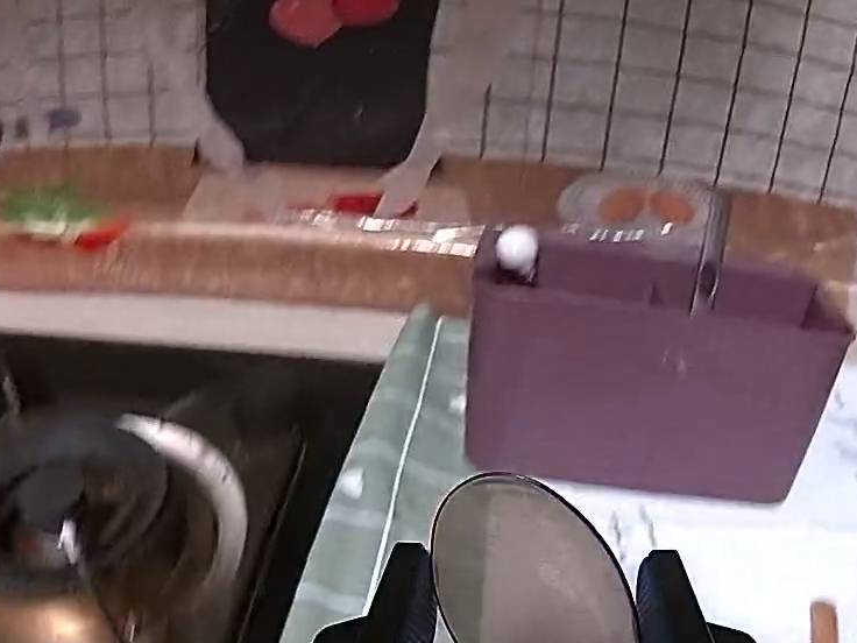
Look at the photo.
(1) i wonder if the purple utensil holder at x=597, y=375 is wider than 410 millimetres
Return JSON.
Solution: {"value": false}
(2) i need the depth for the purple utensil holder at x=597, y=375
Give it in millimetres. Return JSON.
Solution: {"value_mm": 339}
